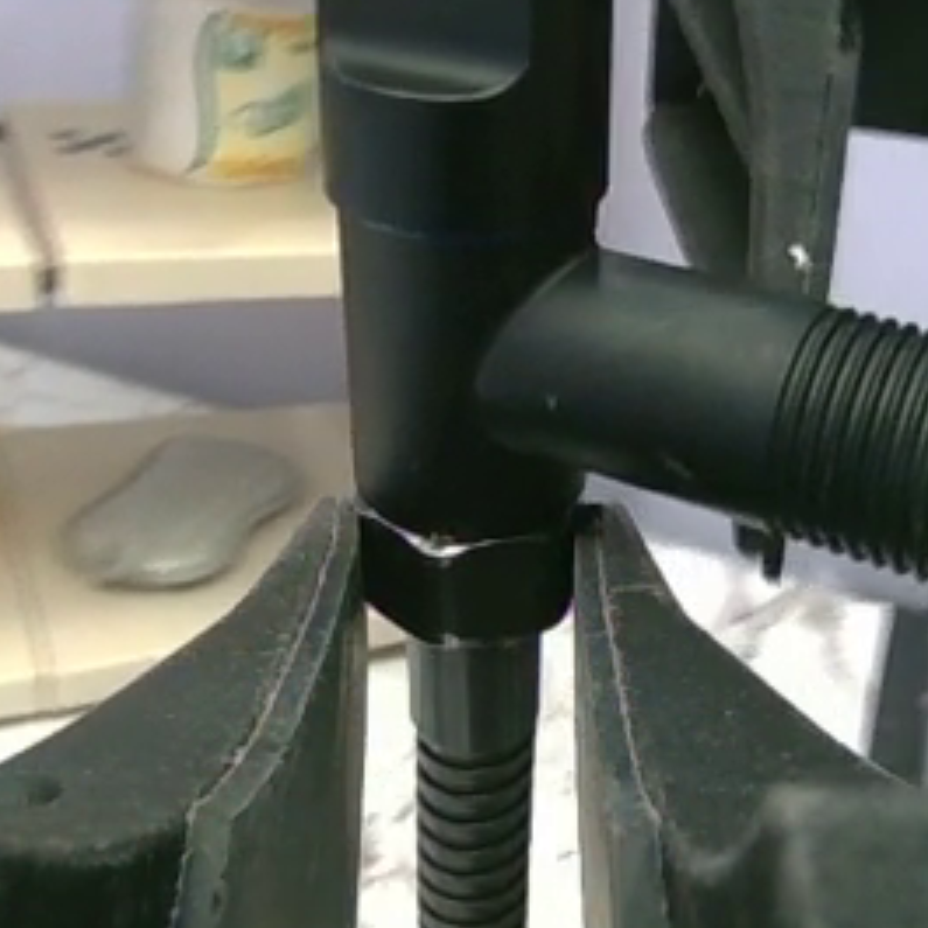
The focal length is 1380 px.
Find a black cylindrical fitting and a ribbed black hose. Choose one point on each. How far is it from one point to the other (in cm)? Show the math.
Black cylindrical fitting: at (859, 435), depth ≈ 10.9 cm
Ribbed black hose: at (471, 796), depth ≈ 14.1 cm
Gap in the image plane ≈ 5.1 cm
Depth gap = 14.1 - 10.9 = 3.2 cm
Total distance = √(gap in the image plane² + depth gap²) = √(5.1² + 3.2²) = 6.0 cm
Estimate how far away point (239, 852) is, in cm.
7.4
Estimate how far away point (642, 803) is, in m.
0.074
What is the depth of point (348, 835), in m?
0.119
